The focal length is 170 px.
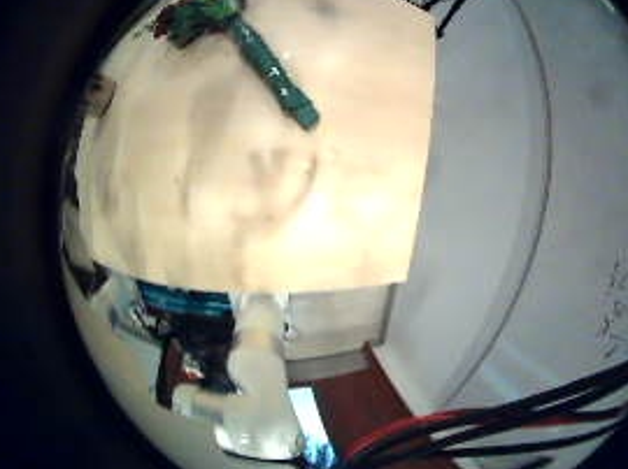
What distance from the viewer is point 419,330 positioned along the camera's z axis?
3.055 ft

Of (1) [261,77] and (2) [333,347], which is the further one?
(2) [333,347]

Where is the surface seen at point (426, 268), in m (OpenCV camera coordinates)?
(0.639, 0.216, 0.866)

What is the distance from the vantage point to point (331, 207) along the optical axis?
32.3 centimetres

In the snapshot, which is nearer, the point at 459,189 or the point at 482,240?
the point at 482,240

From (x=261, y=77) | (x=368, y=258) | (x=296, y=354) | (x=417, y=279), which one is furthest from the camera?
(x=296, y=354)

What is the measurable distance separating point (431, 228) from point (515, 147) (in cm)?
59.9

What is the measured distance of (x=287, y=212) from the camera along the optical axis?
1.044 ft

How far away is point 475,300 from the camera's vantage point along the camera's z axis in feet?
1.74

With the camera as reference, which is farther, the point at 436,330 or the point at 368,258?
the point at 436,330

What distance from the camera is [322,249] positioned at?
34.7cm

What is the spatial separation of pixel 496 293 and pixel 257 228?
852mm

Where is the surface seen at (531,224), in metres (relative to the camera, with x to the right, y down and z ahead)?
(0.710, -0.011, 0.279)

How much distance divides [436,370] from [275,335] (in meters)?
1.11

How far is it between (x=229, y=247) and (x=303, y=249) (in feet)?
0.46

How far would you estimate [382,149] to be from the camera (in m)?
0.30

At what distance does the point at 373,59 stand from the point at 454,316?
1.08 meters

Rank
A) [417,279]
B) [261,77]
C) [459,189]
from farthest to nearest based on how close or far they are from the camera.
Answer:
[417,279]
[459,189]
[261,77]

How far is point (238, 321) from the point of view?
12.68 inches

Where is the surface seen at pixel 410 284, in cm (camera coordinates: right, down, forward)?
(62.4, 35.7, 103.3)

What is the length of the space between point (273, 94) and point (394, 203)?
31.5 centimetres

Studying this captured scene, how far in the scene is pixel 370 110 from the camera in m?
0.27

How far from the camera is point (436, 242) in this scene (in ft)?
2.57
